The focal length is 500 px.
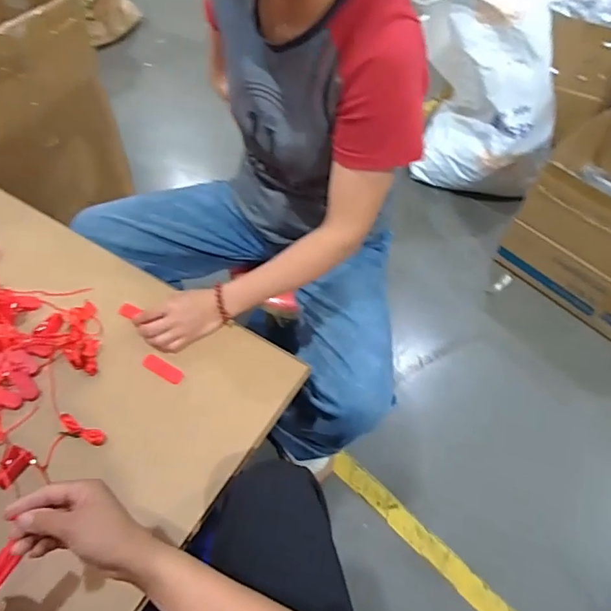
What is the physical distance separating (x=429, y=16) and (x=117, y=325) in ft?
3.635

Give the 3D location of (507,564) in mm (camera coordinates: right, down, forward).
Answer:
(411, 530, 1040)

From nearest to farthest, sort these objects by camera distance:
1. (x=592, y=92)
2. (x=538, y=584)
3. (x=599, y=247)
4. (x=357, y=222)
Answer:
1. (x=357, y=222)
2. (x=538, y=584)
3. (x=599, y=247)
4. (x=592, y=92)

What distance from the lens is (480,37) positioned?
1268 mm

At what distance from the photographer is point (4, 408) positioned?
0.638m

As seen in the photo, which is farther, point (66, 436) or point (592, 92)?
point (592, 92)

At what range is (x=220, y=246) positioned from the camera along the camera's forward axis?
927 millimetres

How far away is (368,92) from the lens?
586 millimetres

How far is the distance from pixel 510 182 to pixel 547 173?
10.88 inches

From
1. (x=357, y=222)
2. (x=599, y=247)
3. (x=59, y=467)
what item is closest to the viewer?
(x=59, y=467)

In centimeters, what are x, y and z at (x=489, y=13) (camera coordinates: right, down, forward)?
(45.0, -71.5, 125.0)

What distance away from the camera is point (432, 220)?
148.5cm

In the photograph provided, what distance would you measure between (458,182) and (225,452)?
117.8cm

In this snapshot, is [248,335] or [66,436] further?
[248,335]

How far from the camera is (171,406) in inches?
26.10

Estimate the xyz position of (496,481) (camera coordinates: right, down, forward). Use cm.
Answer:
(41.5, 38.3, 110.8)

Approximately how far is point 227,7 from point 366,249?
0.424 meters

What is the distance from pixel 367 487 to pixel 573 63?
4.229ft

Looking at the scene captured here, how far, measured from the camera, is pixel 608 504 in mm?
1078

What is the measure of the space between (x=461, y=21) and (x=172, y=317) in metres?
1.086

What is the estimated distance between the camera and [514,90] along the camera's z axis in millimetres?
1298

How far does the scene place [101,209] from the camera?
0.900 meters

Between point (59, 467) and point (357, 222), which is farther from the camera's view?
point (357, 222)
